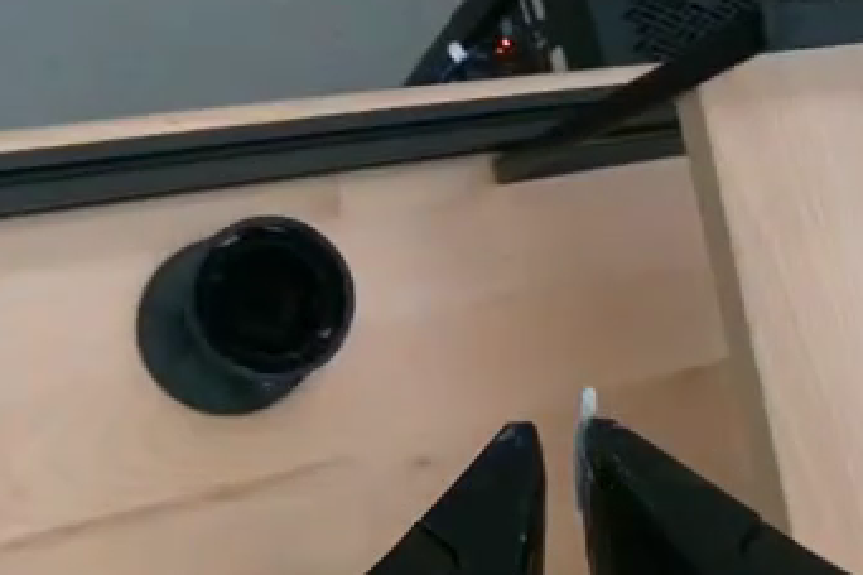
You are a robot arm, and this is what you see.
Give me the side offset to the dark cup near (x=246, y=319), measured from the fingertips.
Answer:
left by 56 mm
From the fingertips, how far forward (along the gripper axis) is the dark cup near (x=246, y=319)?
Answer:
54 mm
